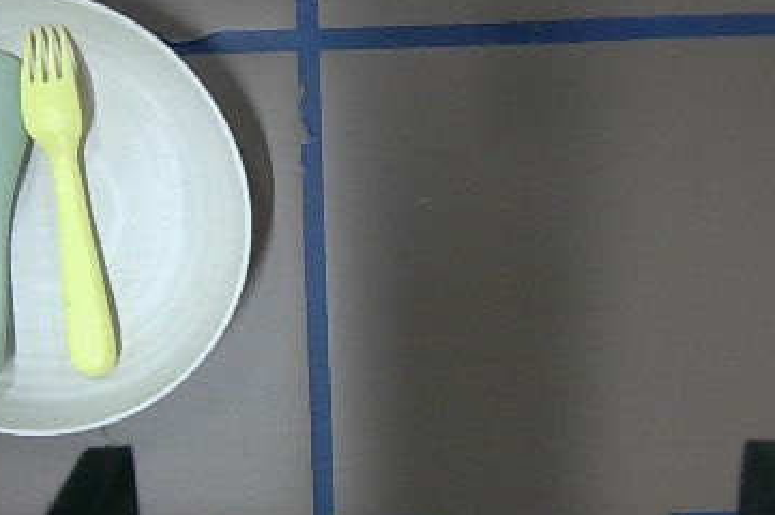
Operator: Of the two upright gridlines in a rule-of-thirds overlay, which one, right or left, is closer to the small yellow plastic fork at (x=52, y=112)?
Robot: Left.
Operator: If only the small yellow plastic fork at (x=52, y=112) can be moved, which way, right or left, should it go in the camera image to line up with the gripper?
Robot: Right.
